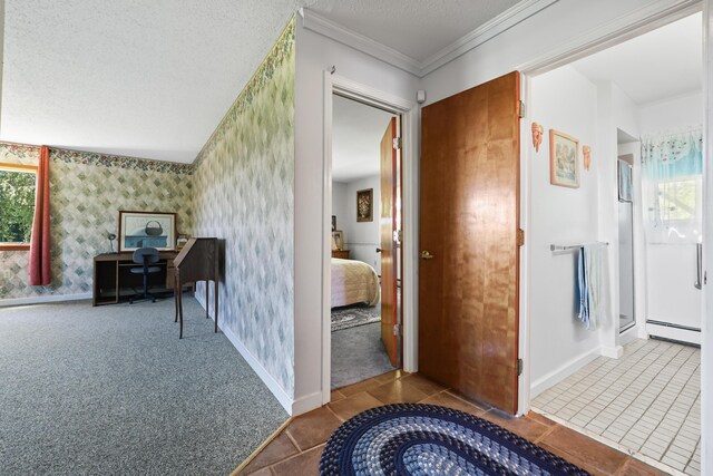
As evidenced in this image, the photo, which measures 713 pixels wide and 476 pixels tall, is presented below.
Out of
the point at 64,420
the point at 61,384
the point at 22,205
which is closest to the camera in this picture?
the point at 64,420

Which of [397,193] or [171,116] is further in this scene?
[171,116]

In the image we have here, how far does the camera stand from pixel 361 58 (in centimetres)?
225

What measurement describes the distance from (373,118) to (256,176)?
1.69 meters

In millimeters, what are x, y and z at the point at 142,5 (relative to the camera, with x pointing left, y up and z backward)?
(1255, 1363, -1906)

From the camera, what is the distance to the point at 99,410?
78.2 inches

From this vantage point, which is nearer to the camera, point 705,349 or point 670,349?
point 705,349

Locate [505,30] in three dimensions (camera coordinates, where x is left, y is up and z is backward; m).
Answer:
(-0.92, 1.28, -2.02)

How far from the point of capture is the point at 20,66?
2.53 metres

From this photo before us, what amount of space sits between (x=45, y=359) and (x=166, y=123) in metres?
2.63

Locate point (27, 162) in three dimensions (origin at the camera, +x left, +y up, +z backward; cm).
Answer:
(481, 111, -476)

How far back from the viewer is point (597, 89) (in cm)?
296

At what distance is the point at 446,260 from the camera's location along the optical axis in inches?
90.6

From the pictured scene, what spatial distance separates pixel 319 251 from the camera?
2.07 meters

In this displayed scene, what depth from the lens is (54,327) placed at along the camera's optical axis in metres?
3.62

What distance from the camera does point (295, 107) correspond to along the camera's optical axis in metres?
1.97

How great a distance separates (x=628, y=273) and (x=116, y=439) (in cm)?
441

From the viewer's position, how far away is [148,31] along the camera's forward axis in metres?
2.14

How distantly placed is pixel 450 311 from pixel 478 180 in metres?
0.91

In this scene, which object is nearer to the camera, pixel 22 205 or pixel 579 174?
pixel 579 174

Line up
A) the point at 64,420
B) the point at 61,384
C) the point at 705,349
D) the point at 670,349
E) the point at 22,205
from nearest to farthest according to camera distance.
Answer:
the point at 705,349
the point at 64,420
the point at 61,384
the point at 670,349
the point at 22,205

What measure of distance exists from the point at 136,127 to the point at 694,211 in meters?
6.06

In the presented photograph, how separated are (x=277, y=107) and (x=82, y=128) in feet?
11.1
